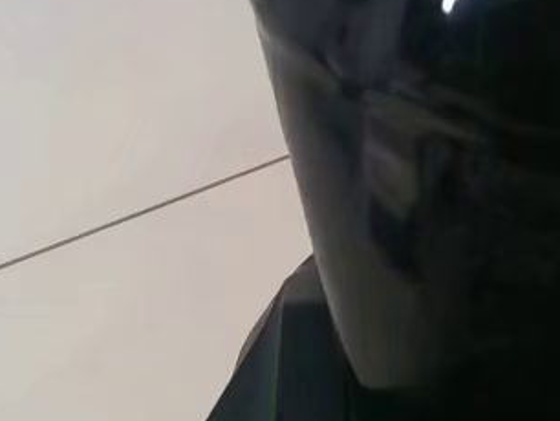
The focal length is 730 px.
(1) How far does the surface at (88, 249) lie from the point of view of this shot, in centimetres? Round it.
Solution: 26
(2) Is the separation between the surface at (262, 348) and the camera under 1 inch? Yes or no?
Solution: no
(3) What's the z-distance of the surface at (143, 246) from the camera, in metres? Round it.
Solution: 0.26
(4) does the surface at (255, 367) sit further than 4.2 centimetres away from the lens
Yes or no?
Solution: yes
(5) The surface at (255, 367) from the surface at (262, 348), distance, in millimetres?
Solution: 2
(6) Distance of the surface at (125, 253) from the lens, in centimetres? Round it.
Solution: 26
